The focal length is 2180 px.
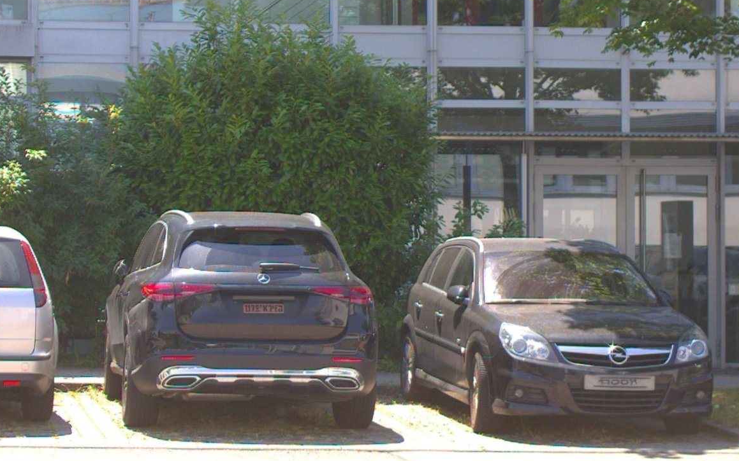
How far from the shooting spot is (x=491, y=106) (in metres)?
26.5

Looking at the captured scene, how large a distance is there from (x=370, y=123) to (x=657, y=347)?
676 centimetres

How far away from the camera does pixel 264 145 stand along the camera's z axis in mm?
21813

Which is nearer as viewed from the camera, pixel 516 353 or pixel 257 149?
pixel 516 353

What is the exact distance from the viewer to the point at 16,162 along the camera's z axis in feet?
72.9

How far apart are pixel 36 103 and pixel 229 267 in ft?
20.7

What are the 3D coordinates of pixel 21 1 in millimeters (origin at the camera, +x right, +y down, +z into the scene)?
(-4101, -2686, 25626)

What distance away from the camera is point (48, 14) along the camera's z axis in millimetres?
25635

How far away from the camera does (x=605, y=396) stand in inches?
612

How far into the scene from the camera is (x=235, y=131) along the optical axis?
2181 centimetres

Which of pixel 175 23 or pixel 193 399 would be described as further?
pixel 175 23

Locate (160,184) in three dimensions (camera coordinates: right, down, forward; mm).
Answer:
(-2116, -461, 22107)

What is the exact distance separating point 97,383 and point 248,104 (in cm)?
371

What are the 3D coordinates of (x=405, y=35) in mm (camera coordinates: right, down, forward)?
(438, -2337, 26425)

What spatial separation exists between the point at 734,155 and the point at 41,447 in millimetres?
14115

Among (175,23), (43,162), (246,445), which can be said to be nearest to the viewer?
(246,445)

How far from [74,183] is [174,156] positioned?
107cm

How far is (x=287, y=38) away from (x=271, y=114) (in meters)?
1.10

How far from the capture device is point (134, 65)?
25.9 meters

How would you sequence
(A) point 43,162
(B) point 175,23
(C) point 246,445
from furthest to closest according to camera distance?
(B) point 175,23 > (A) point 43,162 > (C) point 246,445

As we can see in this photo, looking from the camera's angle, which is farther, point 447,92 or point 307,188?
point 447,92

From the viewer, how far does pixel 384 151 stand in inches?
869

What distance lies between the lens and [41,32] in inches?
1001
